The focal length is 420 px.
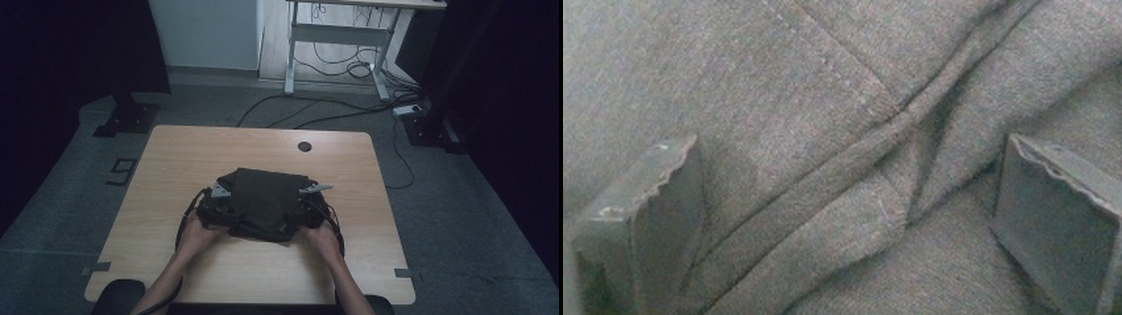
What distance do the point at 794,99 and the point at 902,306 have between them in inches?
1.93

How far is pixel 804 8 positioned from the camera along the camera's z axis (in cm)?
9.3

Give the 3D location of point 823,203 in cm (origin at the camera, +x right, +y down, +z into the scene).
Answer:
(-0.4, 1.0, 8.9)

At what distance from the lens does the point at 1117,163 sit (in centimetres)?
9.7

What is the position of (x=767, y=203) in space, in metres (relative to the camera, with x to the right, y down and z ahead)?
(-0.016, 0.010, 0.090)

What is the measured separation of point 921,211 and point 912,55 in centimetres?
3.4

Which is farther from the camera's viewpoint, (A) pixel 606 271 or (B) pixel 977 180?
(B) pixel 977 180

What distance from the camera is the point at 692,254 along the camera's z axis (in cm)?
8.5

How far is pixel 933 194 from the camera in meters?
0.09

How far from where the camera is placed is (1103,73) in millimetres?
101

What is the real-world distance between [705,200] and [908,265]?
0.05 m

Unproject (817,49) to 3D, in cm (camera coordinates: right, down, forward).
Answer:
(-0.6, -2.4, 9.0)

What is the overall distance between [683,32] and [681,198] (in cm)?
4.1

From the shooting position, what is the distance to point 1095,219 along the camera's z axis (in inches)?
2.83

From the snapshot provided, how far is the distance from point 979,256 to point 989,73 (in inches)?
1.54

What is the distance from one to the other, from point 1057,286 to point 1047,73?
43mm

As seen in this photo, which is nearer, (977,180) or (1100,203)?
(1100,203)

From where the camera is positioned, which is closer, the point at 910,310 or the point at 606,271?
the point at 606,271

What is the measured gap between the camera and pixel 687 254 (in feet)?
0.28

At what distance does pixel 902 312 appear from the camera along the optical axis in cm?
8.9

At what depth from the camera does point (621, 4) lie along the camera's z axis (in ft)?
0.33
